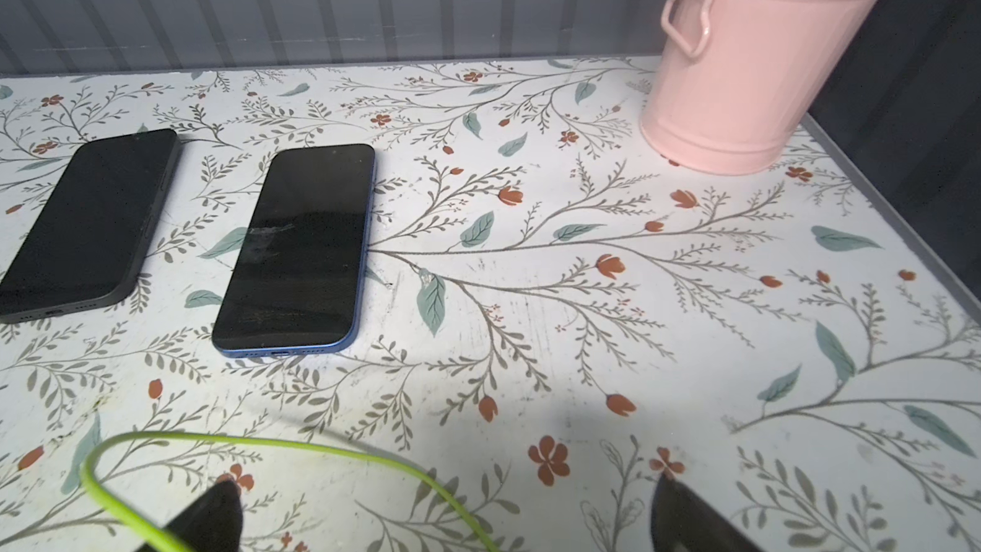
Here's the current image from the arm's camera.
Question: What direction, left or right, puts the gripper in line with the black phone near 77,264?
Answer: With the gripper as reference, the black phone near 77,264 sits to the left.

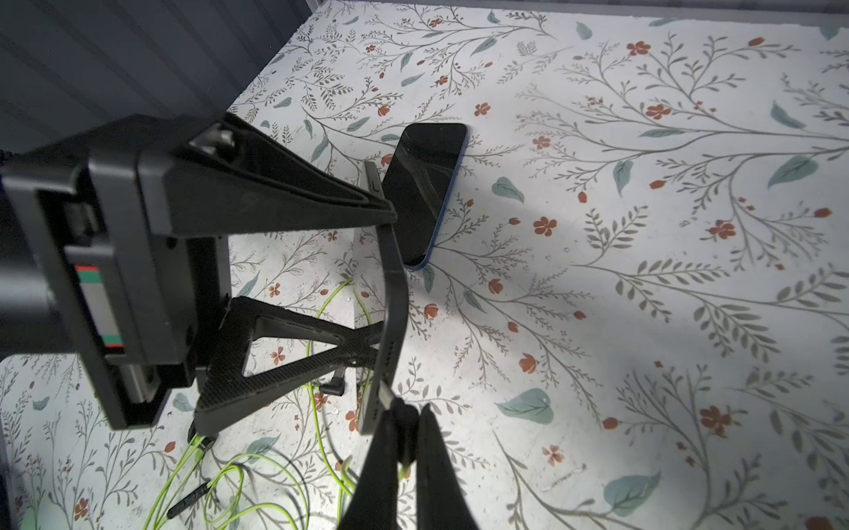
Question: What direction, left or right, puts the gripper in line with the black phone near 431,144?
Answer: With the gripper as reference, the black phone near 431,144 sits to the right.

